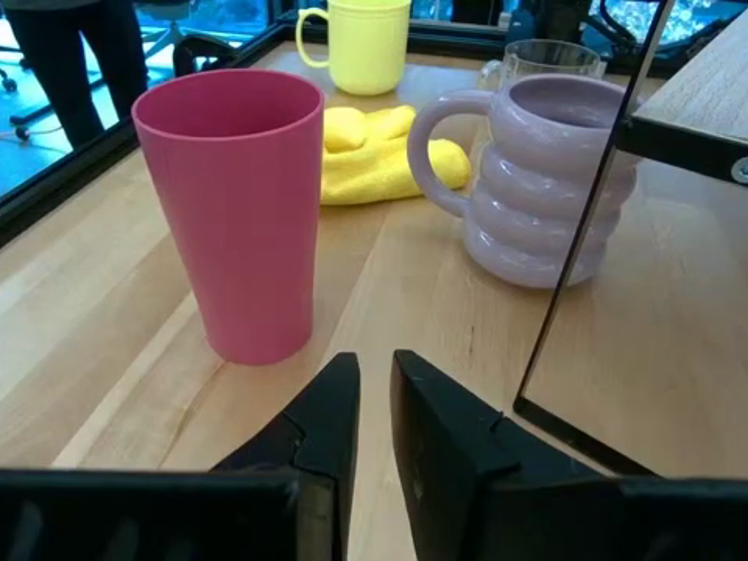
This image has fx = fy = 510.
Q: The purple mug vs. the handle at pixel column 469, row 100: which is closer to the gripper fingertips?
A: purple mug
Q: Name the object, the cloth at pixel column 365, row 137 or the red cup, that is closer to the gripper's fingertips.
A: red cup
